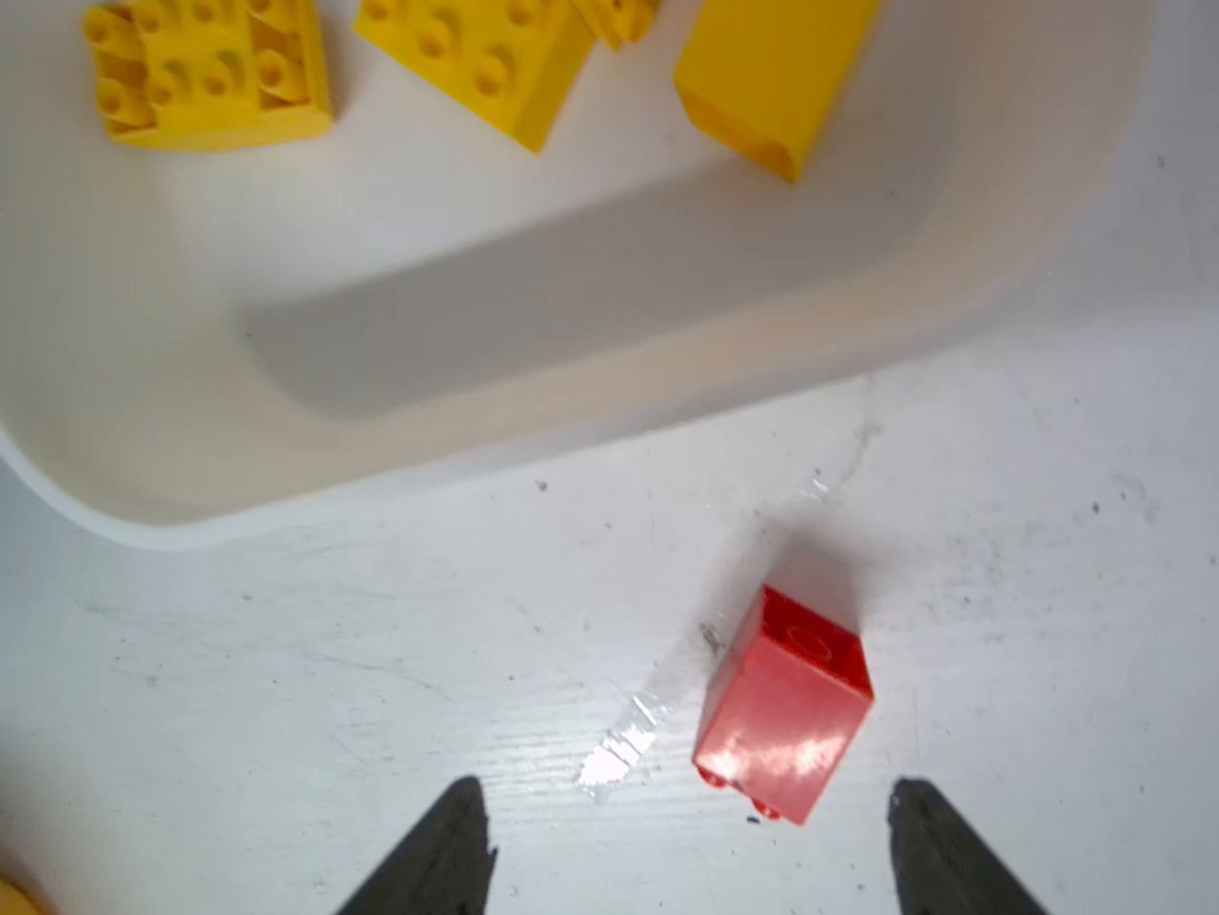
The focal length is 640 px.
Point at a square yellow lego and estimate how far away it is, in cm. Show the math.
Location: (210, 68)
Edges: (96, 86), (321, 49)
Span in pixels = √((321 − 96)² + (86 − 49)²) = 228 px
Physical span ≈ 6.1 cm
Distance from the camera = focal length × physical span ÷ span in pixels = 640 × 6.1 ÷ 228 = 17.1 cm
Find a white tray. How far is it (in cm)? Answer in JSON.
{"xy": [229, 334], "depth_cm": 19.2}
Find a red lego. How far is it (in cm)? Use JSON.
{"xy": [788, 703], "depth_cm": 15.5}
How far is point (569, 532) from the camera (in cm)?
19.1
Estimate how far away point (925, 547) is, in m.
0.175
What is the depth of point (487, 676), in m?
0.203
